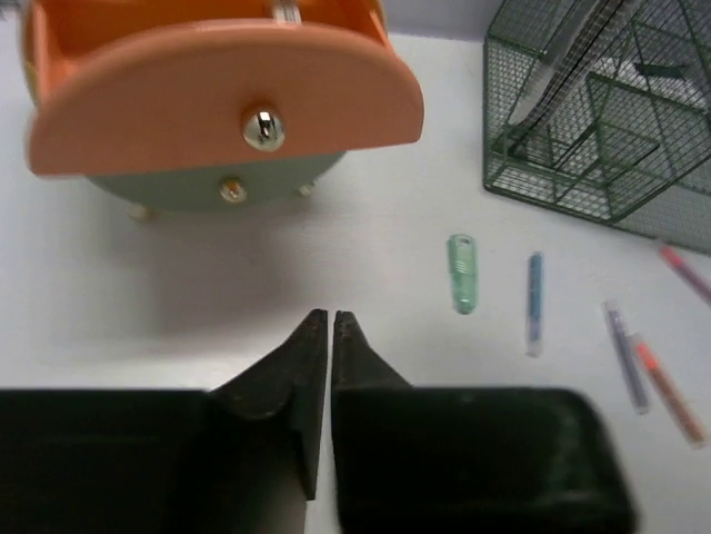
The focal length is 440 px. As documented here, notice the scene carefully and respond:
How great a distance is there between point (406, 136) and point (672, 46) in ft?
2.43

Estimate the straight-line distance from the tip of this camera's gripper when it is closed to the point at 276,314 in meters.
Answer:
0.25

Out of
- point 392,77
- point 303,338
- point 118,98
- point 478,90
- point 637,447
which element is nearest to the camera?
point 303,338

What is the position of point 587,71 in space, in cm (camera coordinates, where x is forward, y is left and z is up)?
(44.0, -24.5, 20.3)

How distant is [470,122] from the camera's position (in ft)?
1.85

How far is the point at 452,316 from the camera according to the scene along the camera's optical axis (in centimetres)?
42.9

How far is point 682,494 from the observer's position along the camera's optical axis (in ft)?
1.31

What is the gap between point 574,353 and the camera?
0.44m

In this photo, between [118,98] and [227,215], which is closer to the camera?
[118,98]

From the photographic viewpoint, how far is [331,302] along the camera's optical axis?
0.41 m

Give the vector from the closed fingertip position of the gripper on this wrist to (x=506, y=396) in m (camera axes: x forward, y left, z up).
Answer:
(-0.115, -0.018, 0.007)

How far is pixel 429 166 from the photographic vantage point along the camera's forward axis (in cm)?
51.2

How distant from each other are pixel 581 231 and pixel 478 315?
7.75 inches

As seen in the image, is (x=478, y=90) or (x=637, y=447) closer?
(x=637, y=447)

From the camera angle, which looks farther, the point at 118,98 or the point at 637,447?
the point at 637,447

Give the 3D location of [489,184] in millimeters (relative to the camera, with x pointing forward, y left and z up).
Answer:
(513, -168, 103)

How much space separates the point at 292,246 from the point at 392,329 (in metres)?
0.12

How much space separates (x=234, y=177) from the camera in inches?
14.29

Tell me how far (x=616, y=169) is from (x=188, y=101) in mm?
588

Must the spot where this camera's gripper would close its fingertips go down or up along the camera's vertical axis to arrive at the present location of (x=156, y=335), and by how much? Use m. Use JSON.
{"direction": "down", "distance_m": 0.036}

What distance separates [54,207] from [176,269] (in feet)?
0.40

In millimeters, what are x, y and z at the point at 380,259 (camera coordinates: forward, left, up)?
(439, -33, 11)

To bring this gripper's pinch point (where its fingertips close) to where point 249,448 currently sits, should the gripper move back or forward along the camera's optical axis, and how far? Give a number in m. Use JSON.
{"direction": "back", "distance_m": 0.102}

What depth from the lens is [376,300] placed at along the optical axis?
1.368 feet

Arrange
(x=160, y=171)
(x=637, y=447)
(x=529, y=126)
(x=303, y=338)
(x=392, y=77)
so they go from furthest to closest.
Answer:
(x=529, y=126) → (x=637, y=447) → (x=160, y=171) → (x=392, y=77) → (x=303, y=338)

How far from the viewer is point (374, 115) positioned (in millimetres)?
243

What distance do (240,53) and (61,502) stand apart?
0.19 m
